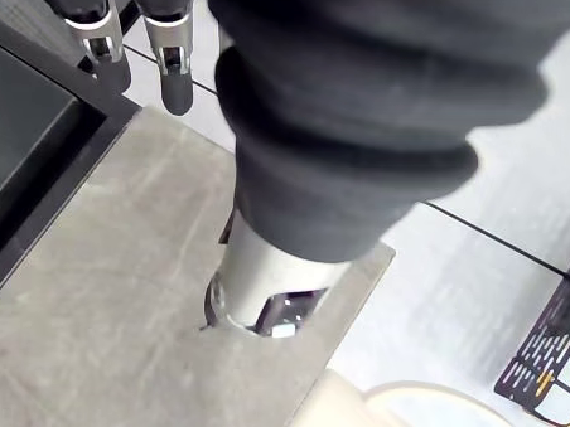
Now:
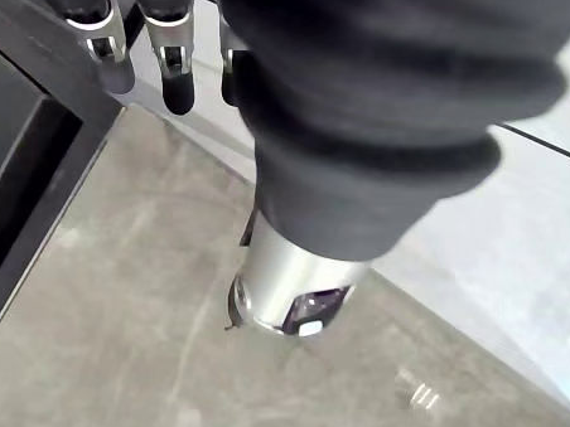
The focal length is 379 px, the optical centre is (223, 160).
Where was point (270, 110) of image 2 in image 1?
on the gripper
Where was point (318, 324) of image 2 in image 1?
on the gripper
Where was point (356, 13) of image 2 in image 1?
on the gripper
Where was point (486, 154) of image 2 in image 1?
on the gripper
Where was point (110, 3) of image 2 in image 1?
on the gripper
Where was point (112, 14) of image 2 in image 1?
on the gripper
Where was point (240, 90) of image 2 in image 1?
on the gripper
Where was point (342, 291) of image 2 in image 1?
on the gripper
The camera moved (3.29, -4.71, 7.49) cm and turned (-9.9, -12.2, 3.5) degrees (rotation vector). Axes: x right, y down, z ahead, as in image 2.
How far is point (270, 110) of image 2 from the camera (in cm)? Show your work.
Match in image 1: it moves with the camera, so can't triangulate
Estimated depth ≈ 6.4 cm
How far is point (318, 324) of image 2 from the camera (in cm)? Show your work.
Match in image 1: it moves with the camera, so can't triangulate
Estimated depth ≈ 8.6 cm
